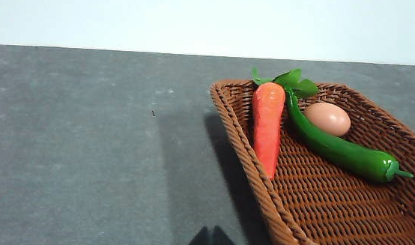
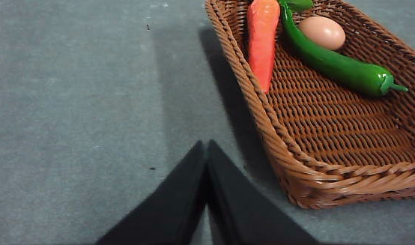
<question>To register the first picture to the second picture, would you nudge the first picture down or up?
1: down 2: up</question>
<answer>2</answer>
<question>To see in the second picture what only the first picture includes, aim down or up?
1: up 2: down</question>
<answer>1</answer>
